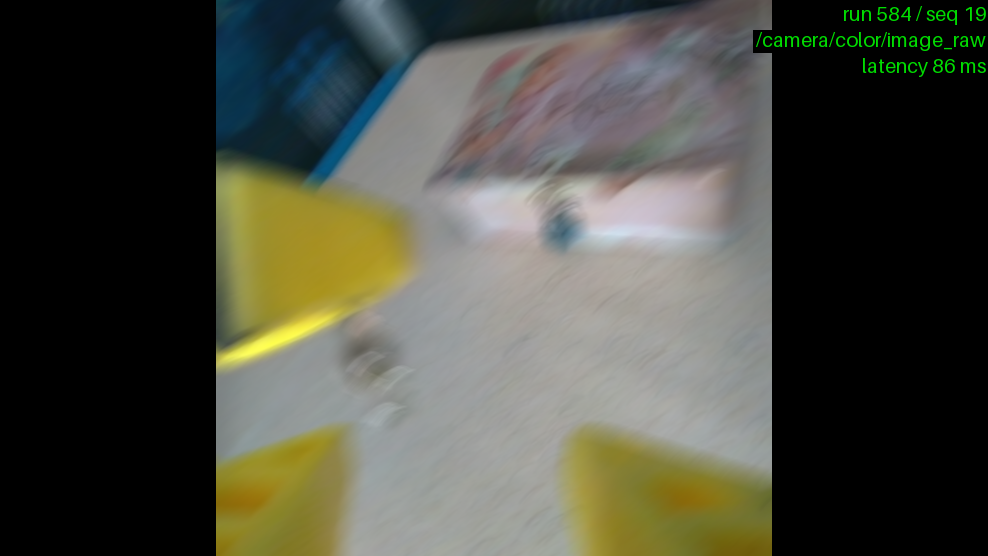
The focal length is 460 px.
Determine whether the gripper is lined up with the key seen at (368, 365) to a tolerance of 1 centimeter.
no
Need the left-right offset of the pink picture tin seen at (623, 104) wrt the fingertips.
right 13.0 centimeters
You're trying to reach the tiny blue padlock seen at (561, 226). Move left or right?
right
